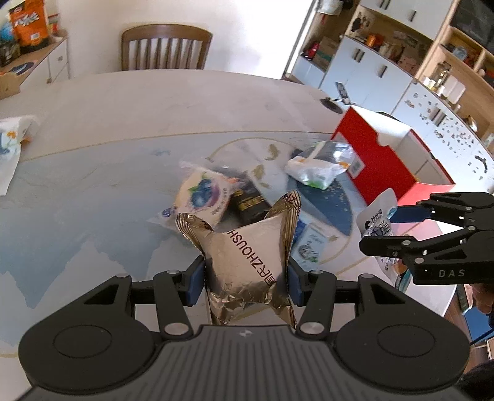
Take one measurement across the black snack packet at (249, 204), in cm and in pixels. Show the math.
Real span ≈ 3.9 cm
Opposite edges: (237, 214), (262, 195)
Apparent span = √((262 - 237)² + (214 - 195)²) = 31 px
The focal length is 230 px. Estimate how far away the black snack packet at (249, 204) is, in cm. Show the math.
Distance = focal length · real span / apparent span = 230 · 3.9 / 31 = 28.9 cm
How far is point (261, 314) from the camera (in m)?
0.225
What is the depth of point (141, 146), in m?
0.320
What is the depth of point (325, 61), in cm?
228.1
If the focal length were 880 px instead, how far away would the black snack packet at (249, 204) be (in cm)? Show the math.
Distance = focal length · real span / apparent span = 880 · 3.9 / 31 = 110.7 cm
